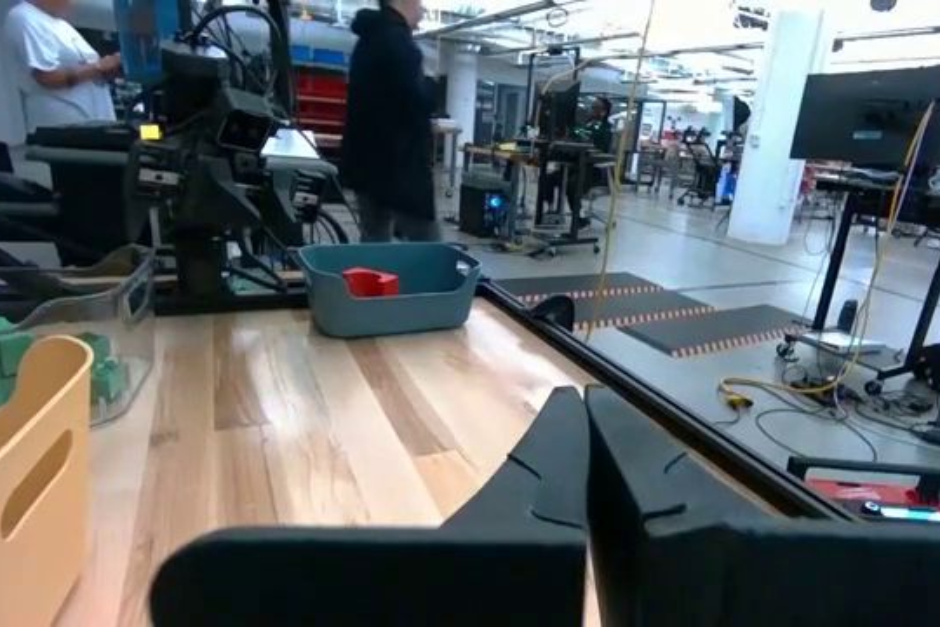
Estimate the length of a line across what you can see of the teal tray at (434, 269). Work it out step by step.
True size ~ 19.1 cm
Edge pixels: (308, 290), (474, 290)
Size in pixels = 474 - 308 = 166 px
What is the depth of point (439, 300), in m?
0.673
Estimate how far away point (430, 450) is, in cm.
44.2
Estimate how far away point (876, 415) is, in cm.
275.3
